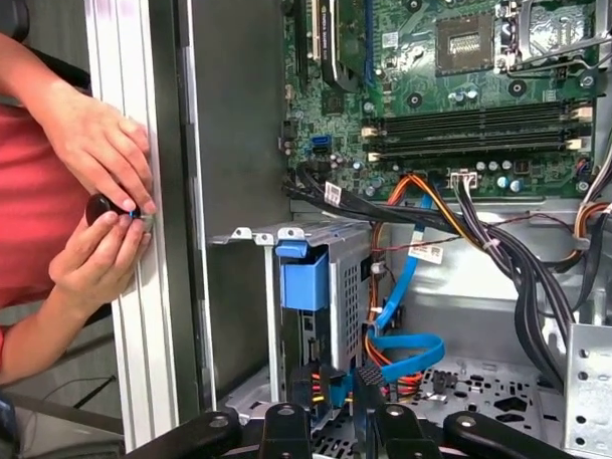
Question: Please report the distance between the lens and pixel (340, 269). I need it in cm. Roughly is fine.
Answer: ~24cm

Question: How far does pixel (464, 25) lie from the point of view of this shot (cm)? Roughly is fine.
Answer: ~30cm

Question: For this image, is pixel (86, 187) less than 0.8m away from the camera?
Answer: Yes

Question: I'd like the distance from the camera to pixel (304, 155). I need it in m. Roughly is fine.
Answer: ~0.37m

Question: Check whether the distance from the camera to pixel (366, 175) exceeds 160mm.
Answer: Yes

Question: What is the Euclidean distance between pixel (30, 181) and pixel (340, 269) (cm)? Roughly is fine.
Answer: ~57cm

